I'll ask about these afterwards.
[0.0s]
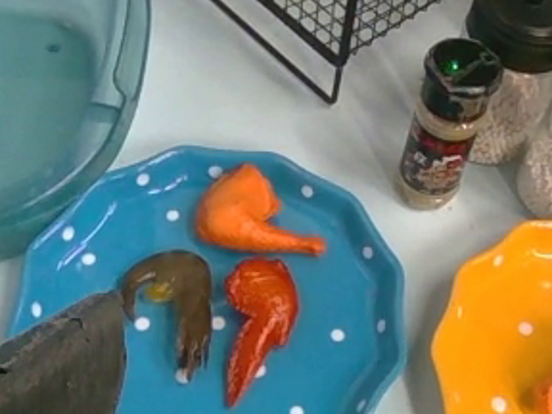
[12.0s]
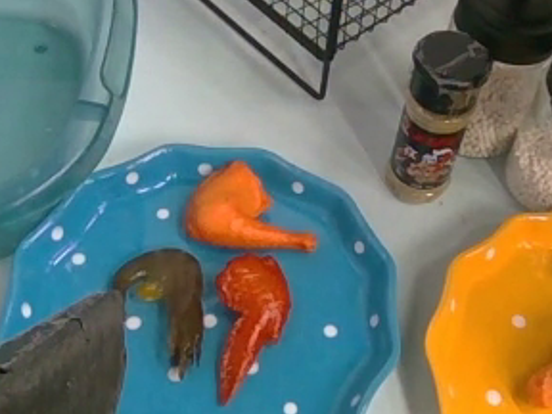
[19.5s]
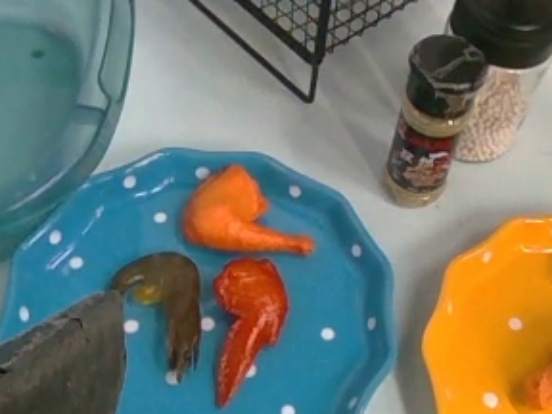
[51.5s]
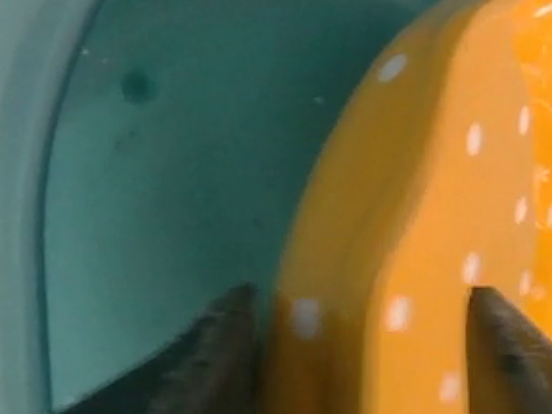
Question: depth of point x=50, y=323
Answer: approx. 20 centimeters

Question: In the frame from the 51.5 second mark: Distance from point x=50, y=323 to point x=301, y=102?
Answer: approx. 8 centimeters

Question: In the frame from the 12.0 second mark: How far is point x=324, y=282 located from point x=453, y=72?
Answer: approx. 13 centimeters

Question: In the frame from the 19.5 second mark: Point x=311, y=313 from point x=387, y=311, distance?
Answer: approx. 4 centimeters

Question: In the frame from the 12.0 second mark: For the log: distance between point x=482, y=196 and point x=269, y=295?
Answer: approx. 15 centimeters

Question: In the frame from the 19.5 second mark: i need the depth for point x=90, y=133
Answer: approx. 42 centimeters

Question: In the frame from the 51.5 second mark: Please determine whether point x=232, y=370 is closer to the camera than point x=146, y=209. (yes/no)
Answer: yes

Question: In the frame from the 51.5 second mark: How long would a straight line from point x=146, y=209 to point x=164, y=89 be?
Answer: approx. 3 centimeters

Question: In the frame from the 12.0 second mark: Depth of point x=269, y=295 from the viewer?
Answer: approx. 43 centimeters

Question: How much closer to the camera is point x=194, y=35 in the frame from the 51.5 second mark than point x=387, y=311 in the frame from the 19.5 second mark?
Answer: 23 centimeters

